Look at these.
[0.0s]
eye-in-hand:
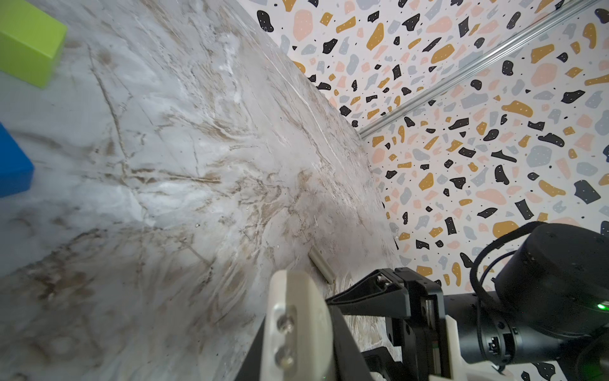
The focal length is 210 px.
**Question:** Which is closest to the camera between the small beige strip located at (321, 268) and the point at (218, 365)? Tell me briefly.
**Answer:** The point at (218, 365) sits closer.

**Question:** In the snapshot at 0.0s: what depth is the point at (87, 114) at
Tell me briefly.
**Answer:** Roughly 15.5 centimetres.

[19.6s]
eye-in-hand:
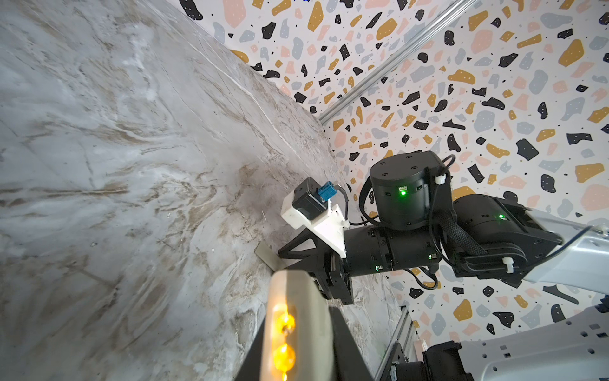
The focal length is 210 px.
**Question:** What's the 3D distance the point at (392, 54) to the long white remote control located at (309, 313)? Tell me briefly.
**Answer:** Roughly 91.1 centimetres in a straight line.

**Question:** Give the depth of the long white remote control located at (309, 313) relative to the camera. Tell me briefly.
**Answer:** 6.5 centimetres from the camera.

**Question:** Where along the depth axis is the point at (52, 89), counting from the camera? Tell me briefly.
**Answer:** The point at (52, 89) sits about 19.2 centimetres away.

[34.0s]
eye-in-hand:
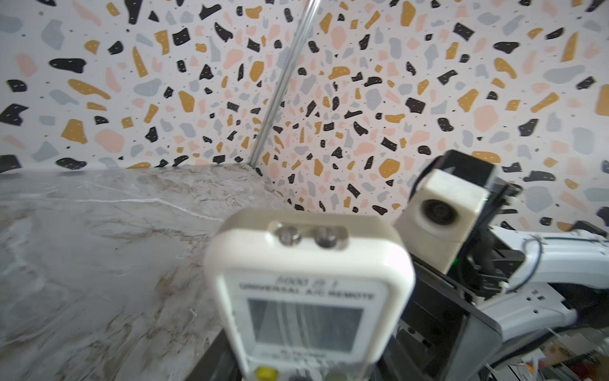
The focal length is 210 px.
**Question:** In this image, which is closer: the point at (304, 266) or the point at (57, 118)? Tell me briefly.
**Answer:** the point at (304, 266)

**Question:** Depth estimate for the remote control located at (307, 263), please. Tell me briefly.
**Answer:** It's about 4.7 centimetres away.

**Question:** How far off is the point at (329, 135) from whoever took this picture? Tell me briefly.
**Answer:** 78.3 centimetres.

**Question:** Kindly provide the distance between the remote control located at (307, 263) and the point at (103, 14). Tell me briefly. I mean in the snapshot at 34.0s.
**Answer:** Approximately 60.8 centimetres.

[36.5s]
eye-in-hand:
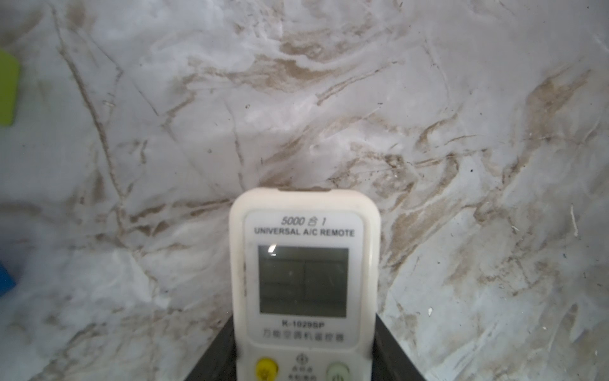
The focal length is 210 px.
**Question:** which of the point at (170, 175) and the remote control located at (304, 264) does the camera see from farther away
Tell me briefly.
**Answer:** The point at (170, 175), it's more distant.

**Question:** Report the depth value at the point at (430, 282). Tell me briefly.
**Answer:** Depth: 12.0 centimetres.

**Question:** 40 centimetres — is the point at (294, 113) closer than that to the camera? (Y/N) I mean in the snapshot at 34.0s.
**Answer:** N

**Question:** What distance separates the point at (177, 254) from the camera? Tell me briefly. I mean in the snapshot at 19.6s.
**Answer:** Roughly 21.6 centimetres.

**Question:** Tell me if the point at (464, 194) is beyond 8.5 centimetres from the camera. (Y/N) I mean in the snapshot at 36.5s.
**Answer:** Y

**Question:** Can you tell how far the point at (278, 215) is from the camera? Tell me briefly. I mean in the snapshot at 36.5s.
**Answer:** Around 6.6 centimetres.

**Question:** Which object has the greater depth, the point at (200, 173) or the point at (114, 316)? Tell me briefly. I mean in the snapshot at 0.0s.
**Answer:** The more distant is the point at (200, 173).

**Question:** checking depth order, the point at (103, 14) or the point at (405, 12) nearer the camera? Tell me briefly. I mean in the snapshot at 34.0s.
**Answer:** That would be the point at (103, 14).

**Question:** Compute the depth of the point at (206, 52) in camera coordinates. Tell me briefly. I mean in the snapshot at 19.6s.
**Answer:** The point at (206, 52) sits about 41.4 centimetres away.

